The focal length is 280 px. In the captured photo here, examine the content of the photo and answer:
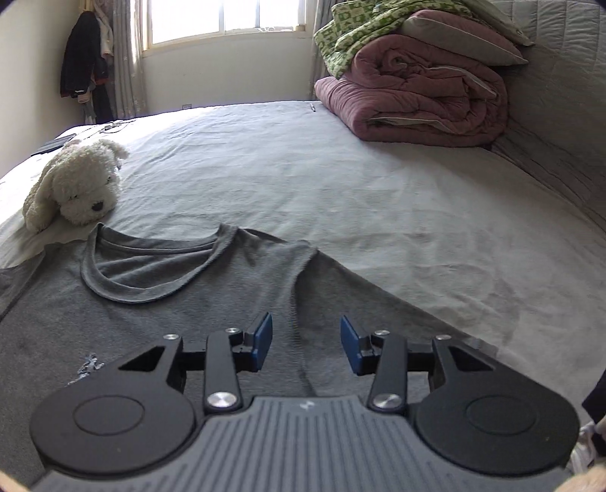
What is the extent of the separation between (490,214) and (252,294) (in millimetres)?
376

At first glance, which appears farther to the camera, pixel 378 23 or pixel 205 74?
pixel 205 74

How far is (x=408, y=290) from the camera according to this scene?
25.2 centimetres

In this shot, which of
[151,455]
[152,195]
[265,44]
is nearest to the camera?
[151,455]

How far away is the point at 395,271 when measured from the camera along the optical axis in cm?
27.3

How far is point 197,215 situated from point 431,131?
2.073 ft

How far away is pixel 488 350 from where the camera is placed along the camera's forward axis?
0.637 ft

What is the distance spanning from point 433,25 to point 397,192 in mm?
491

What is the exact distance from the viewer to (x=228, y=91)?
1.945 metres

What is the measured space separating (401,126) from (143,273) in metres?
0.667

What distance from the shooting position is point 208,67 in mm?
1808

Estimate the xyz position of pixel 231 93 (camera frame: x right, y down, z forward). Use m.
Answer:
(-0.591, -1.267, 1.953)

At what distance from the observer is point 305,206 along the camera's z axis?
377mm

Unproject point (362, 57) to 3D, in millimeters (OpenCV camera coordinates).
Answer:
(147, -494, 586)

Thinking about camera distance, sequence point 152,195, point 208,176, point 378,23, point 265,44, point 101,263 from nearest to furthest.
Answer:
point 101,263, point 152,195, point 208,176, point 378,23, point 265,44

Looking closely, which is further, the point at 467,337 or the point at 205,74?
the point at 205,74

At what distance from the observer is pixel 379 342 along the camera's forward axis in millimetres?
93

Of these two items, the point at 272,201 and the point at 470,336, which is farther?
the point at 272,201

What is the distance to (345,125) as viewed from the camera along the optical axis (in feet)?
2.506

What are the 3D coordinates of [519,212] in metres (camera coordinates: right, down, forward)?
(0.370, -0.067, 0.381)

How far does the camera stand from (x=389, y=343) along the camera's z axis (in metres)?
0.087

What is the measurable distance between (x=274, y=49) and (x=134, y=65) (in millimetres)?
1154

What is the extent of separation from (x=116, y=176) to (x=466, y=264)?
1.734 feet
